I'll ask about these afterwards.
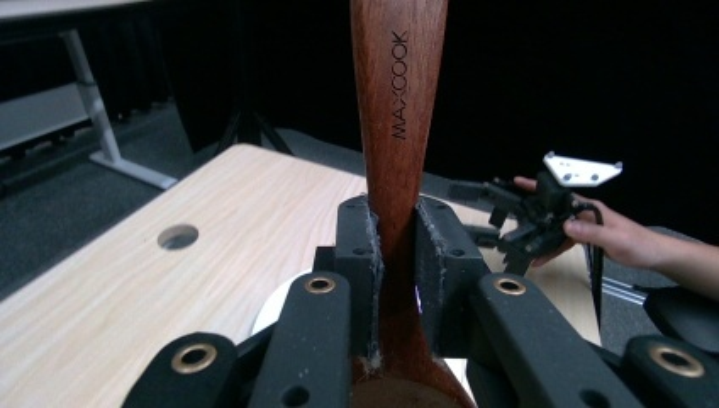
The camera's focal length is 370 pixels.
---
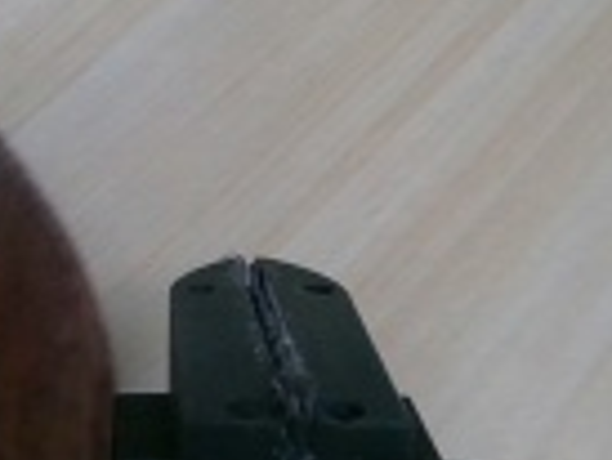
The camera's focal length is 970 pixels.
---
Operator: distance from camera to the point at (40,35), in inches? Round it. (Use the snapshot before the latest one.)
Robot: 36
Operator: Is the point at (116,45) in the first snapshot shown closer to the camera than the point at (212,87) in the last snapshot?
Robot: no
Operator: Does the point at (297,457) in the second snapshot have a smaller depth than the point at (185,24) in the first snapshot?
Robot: yes
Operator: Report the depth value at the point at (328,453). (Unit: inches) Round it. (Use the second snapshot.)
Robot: 3
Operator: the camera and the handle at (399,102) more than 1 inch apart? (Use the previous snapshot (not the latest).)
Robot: yes
